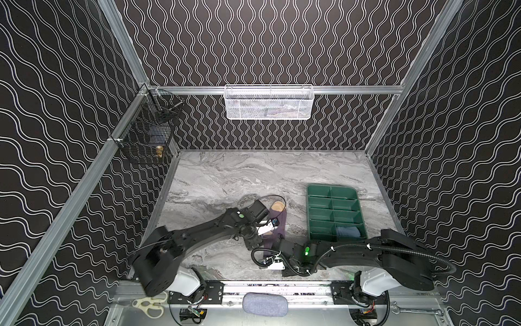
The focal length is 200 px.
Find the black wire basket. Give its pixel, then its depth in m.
(146, 138), 0.948 m
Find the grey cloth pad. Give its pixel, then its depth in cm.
(262, 304), 71.0 cm
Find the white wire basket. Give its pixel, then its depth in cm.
(239, 102), 87.1 cm
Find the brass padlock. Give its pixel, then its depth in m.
(159, 148), 0.837 m
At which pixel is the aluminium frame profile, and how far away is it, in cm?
(141, 74), 87.7 cm
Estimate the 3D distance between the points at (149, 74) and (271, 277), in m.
1.024
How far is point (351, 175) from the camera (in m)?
1.120
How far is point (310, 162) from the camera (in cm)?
118.0
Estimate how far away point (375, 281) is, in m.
0.571
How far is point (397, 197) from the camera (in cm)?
100.8
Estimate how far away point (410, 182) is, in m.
0.909
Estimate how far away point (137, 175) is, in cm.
90.4
